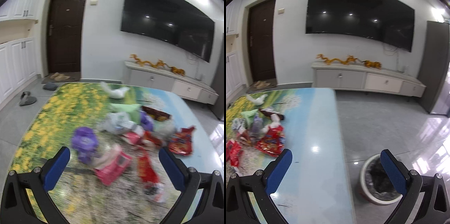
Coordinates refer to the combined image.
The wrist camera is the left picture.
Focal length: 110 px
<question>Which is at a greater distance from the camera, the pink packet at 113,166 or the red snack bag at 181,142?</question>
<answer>red snack bag</answer>
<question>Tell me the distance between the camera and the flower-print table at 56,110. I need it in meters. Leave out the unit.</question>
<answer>0.300</answer>
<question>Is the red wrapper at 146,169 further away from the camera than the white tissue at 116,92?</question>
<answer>no</answer>
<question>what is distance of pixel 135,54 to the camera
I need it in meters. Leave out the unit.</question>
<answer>1.133</answer>
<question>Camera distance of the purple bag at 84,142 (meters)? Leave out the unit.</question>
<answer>0.136</answer>
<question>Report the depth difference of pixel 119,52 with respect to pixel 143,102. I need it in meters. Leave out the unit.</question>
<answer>0.874</answer>
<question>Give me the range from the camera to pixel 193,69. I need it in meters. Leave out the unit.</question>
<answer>1.274</answer>
